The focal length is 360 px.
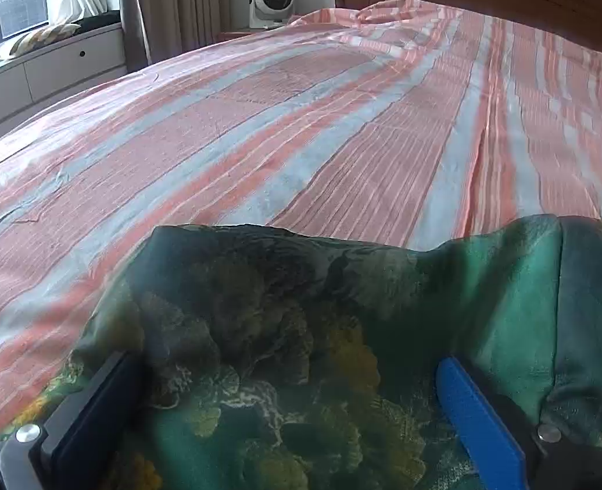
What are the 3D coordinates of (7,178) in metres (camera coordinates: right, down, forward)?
(-0.348, -0.082, 0.311)

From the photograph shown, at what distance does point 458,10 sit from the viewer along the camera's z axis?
41.43 inches

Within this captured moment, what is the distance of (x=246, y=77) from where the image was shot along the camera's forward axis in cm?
51.0

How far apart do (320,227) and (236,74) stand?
39.4 centimetres

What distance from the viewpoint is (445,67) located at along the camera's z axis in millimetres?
666

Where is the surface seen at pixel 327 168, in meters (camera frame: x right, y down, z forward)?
(0.023, -0.067, 0.307)

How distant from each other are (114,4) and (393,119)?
6.683 feet

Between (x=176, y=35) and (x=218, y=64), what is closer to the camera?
(x=218, y=64)

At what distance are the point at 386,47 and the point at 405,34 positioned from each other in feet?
0.857

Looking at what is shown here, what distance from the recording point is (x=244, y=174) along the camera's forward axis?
0.974 feet

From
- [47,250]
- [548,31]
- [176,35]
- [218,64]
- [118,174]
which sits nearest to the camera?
[47,250]

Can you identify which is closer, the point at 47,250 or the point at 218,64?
the point at 47,250

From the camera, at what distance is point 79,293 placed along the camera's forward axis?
0.647 feet

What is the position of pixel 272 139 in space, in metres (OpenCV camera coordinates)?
(-0.028, -0.107, 0.349)

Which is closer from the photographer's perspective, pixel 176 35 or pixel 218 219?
pixel 218 219

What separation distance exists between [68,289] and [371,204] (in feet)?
0.747

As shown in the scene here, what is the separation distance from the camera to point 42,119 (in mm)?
453

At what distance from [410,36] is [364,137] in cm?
80.6

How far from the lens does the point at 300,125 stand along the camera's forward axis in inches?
14.81

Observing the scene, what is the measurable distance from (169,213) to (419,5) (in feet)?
4.686

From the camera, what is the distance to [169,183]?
28.8 centimetres

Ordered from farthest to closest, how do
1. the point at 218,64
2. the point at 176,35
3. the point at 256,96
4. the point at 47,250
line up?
the point at 176,35
the point at 218,64
the point at 256,96
the point at 47,250

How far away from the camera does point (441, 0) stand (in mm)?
1208
